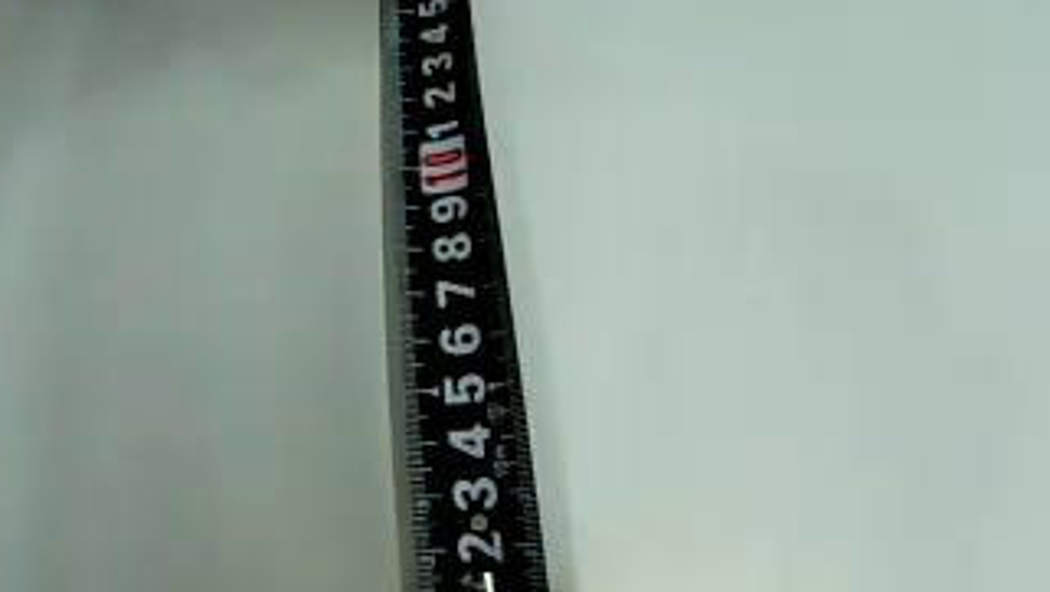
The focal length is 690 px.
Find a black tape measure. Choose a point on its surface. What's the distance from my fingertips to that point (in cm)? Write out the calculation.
Where the fingertips would meet: pixel (514, 588), depth ≈ 12.5 cm
Black tape measure: pixel (479, 583), depth ≈ 11.1 cm
Forward = object depth - fingertip depth = 11.1 - 12.5 = -1.4 cm
Right of the fingertips ≈ -0.7 cm
Down from the fingertips ≈ -0.8 cm
Straight-line distance = √(forward² + right² + down²) = √((-1.4)² + (-0.7)² + (-0.8)²) = 1.8 cm
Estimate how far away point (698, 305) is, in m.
0.151
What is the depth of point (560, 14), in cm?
18.3
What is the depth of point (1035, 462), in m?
0.133
